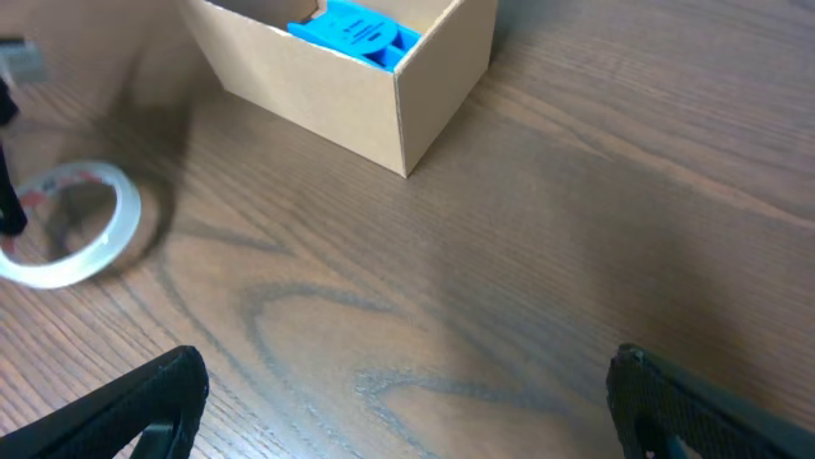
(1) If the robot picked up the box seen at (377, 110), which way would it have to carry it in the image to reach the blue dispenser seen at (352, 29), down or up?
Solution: Up
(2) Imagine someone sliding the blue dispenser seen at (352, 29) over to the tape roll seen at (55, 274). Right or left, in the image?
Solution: Left
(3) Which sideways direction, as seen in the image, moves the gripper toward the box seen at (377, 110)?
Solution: Left
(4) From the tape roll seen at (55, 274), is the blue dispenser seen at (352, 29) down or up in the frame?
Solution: Up
